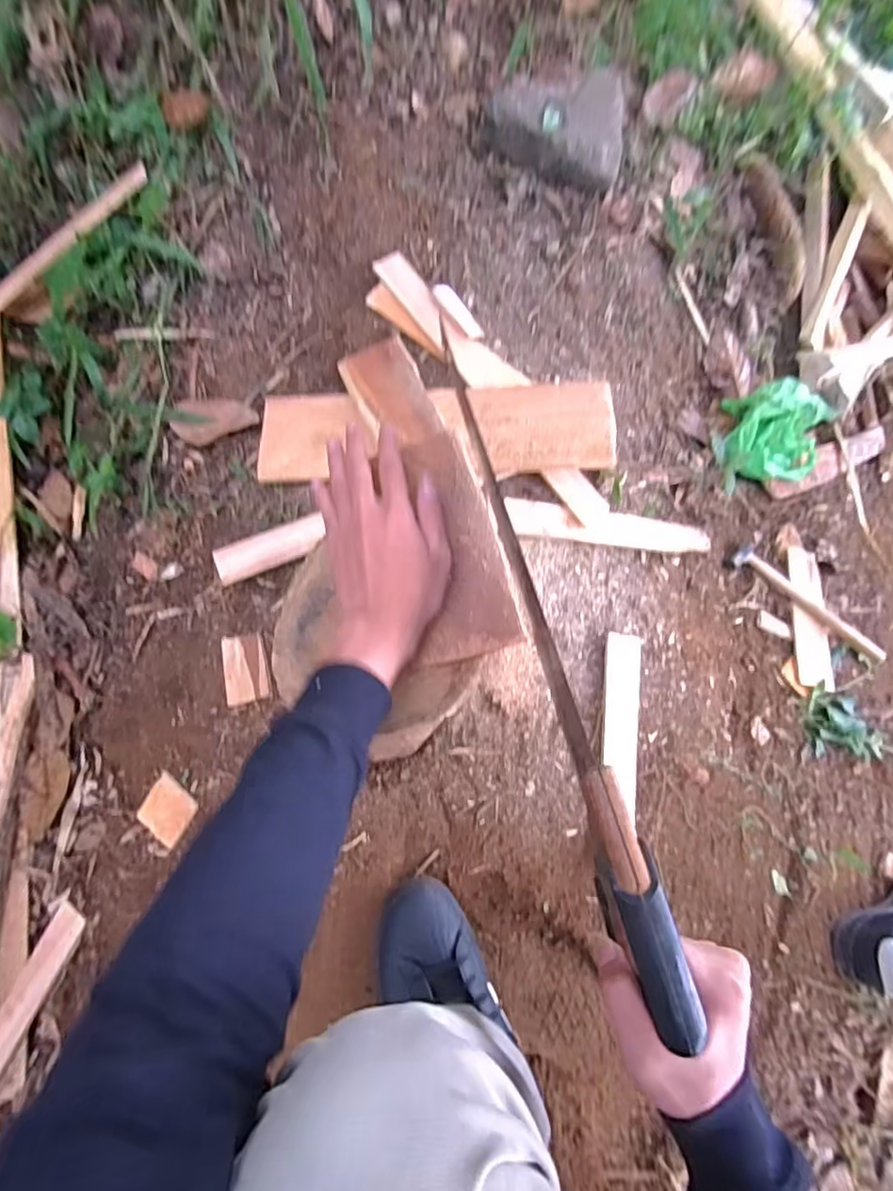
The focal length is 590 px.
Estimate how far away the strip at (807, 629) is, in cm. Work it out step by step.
Edges: (798, 545), (816, 687)
Actual span ≈ 20.2 cm
Span in the image = sqrt((816 - 798)^2 + (687 - 545)^2) = 143 px
Depth = focal length * actual span / span in the image = 590 * 20.2 / 143 = 83.3 cm
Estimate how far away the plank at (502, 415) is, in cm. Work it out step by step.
Edges: (259, 447), (617, 429)
Actual span ≈ 40.6 cm
Span in the image = sqrt((617 - 259)^2 + (447 - 429)^2) = 358 px
Depth = focal length * actual span / span in the image = 590 * 40.6 / 358 = 66.9 cm
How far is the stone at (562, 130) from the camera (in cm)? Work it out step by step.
Edges: (483, 130), (623, 130)
Actual span ≈ 17.2 cm
Span in the image = 623 - 483 = 140 px
Depth = focal length * actual span / span in the image = 590 * 17.2 / 140 = 72.5 cm
